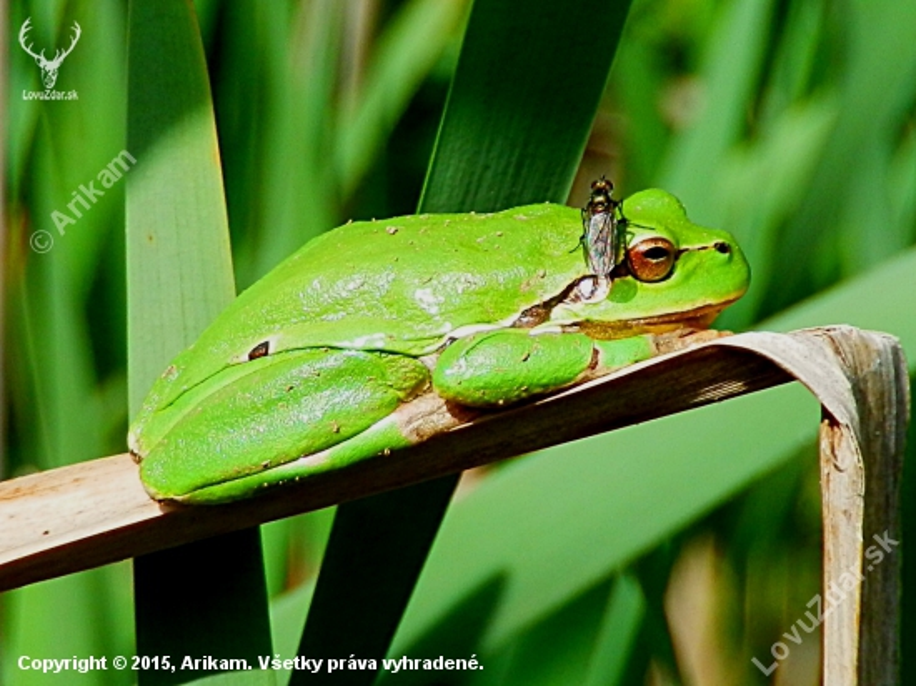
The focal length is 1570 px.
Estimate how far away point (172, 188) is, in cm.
9.6
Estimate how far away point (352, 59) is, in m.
0.129
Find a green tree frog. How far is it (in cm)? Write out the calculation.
Location: (418, 340)
Opposite edges: (129, 435), (728, 235)
Size in the image = sqrt((728 - 129)^2 + (435 - 235)^2) = 632 px
Physical size: about 4.2 cm
Depth = focal length * physical size / size in the image = 1570 * 4.2 / 632 = 10.4 cm
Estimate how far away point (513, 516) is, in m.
0.100
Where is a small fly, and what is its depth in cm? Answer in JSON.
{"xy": [602, 232], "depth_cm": 10.7}
